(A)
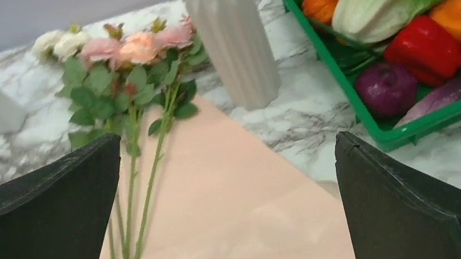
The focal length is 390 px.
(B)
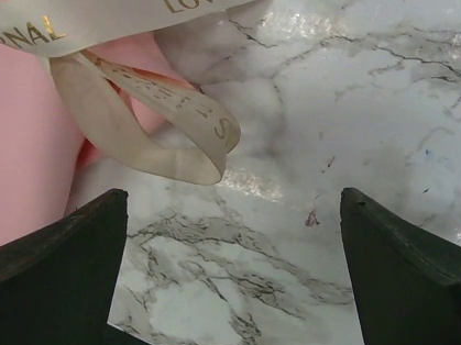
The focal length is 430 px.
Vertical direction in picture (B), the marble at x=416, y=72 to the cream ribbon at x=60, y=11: up.
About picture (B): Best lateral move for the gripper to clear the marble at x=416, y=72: left.
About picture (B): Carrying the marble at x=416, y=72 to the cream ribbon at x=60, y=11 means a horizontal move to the left in the frame.
